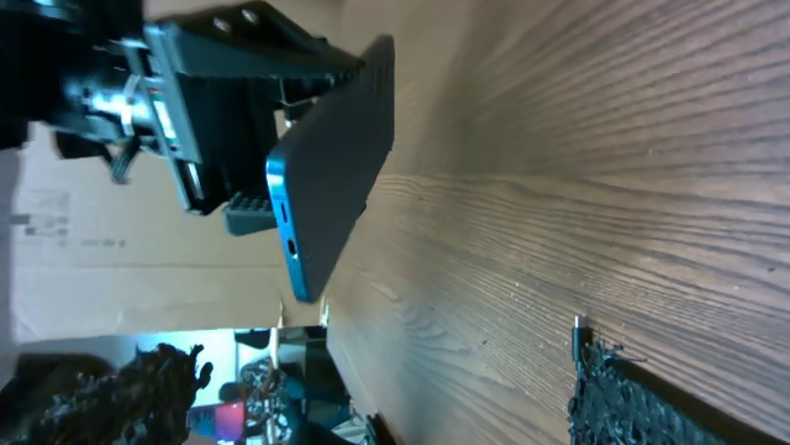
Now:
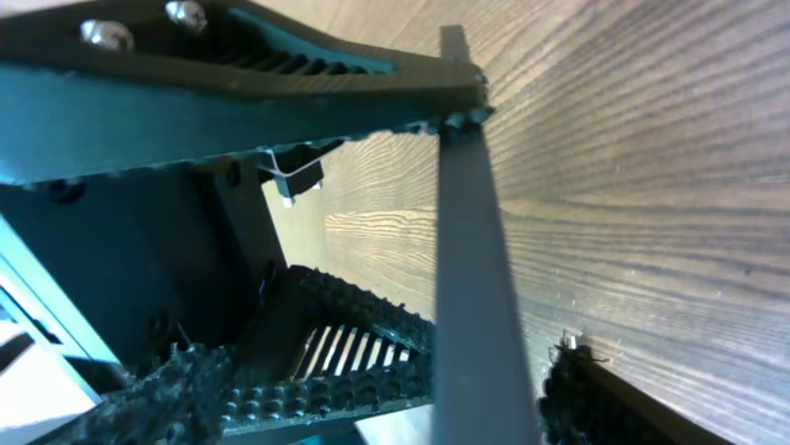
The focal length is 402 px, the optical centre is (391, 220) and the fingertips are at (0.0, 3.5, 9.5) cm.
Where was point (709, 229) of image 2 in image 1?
[738, 222]
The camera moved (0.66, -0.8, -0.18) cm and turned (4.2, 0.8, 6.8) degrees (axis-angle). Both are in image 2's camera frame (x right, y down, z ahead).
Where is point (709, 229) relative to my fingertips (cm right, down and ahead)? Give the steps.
Match in image 1: (738, 222)
Lens distortion: small
Without the rotation = (738, 222) rotated by (-4.2, -0.8, -6.8) degrees = (728, 211)
Parallax in x = 728 − 709 = 19 px
Pixels from centre = 728 − 391 = 337 px
Depth = (focal length × move right − pixels from centre × move ahead) ÷ parallax = (402 × 0.66 − 337 × (-0.18)) ÷ 19 = (265.32 − (-60.66)) ÷ 19 = 325.98 ÷ 19 = 17.2 cm
Right of the camera ≈ 13.8 cm
Down from the camera ≈ 0.4 cm
From the fingertips = (right, down, depth) − fingertips = (13.8, 0.4, 17.2) − (0.0, 3.5, 9.5) = (13.8, -3.1, 7.7) cm
Would closing now pinch that exact spot? no
